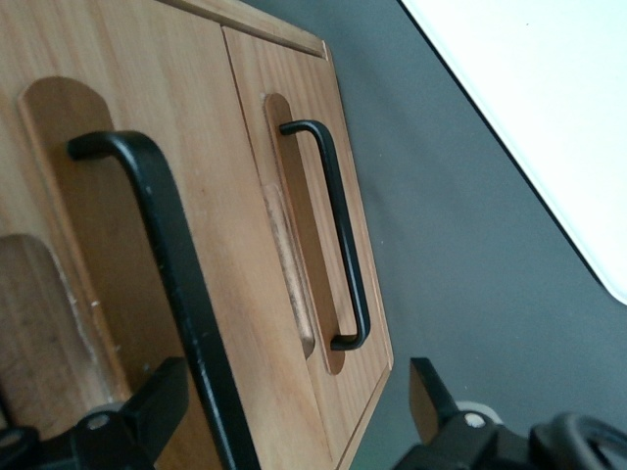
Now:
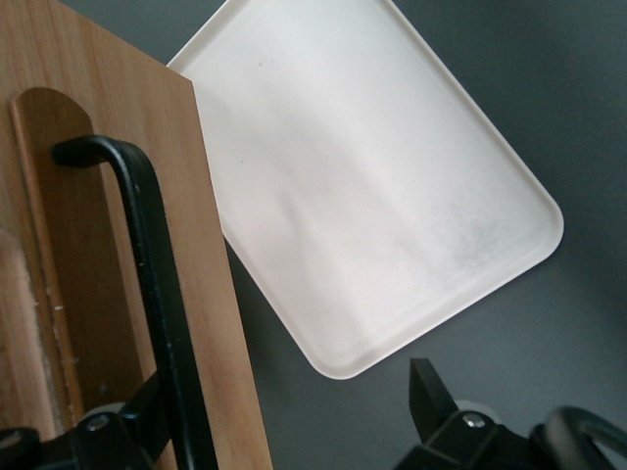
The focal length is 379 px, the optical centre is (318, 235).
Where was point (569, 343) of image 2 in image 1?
out of view
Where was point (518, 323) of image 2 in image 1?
out of view
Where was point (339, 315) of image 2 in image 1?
out of view
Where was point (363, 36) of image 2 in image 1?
out of view
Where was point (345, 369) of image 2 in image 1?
out of view
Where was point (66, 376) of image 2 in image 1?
moved
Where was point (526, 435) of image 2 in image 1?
on the gripper
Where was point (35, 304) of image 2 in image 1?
moved
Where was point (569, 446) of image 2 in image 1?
on the gripper
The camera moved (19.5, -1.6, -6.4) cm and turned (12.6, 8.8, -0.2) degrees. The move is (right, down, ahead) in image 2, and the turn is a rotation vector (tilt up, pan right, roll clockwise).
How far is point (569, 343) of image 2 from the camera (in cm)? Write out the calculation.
Match in image 1: out of view, so can't triangulate
Depth by eye ≈ 32.6 cm
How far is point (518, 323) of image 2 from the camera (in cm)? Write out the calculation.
Match in image 1: out of view, so can't triangulate
Depth by eye ≈ 33.6 cm
